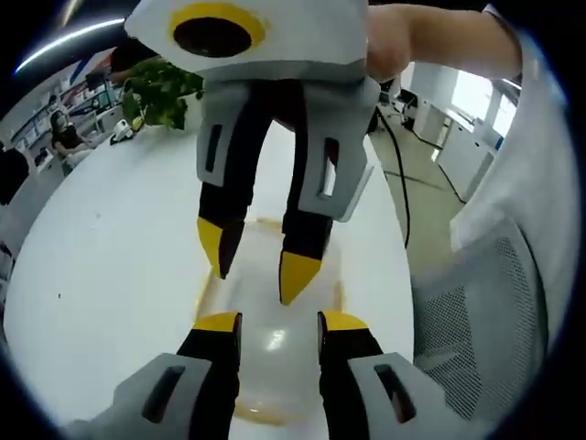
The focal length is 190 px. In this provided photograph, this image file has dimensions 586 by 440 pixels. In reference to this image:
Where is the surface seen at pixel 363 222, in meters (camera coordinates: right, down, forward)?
(0.118, 0.000, 0.293)

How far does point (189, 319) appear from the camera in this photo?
7.37 inches

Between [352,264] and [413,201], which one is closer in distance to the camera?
[352,264]

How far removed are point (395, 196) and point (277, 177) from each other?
1.59 meters

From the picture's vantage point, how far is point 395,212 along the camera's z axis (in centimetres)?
31.2

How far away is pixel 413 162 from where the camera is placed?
203.8 centimetres

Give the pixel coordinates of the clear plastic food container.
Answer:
[275, 353]

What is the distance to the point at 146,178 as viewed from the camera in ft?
1.18

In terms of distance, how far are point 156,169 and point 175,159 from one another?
0.06 m

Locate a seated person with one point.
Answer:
[64,137]

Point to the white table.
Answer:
(109, 257)

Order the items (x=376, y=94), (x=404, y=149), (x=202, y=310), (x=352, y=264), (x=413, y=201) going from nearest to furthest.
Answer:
(x=376, y=94)
(x=202, y=310)
(x=352, y=264)
(x=413, y=201)
(x=404, y=149)

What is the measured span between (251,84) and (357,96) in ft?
0.17

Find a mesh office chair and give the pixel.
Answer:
(476, 312)

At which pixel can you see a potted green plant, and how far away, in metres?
[160, 92], 0.324 metres

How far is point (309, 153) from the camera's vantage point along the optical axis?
0.261 ft

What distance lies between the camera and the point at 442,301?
183 mm

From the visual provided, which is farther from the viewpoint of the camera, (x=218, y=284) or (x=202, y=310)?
(x=218, y=284)

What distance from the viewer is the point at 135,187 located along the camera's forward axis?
34.1 centimetres

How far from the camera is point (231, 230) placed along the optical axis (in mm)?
119

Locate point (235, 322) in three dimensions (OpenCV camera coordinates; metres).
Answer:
(-0.028, 0.051, 0.088)

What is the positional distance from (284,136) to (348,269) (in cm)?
37.8
